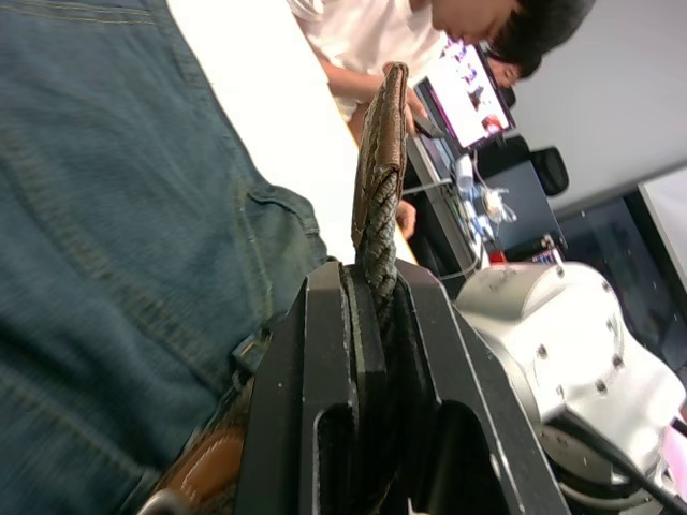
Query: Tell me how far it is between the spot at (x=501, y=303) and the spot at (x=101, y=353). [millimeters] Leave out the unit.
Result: 154
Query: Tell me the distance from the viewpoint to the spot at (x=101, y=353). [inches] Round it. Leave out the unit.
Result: 6
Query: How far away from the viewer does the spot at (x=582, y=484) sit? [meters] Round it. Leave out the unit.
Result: 0.20
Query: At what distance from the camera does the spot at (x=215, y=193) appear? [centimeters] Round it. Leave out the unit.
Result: 27
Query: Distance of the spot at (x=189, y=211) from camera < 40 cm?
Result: Yep.
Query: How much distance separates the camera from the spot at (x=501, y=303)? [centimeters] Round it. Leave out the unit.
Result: 17
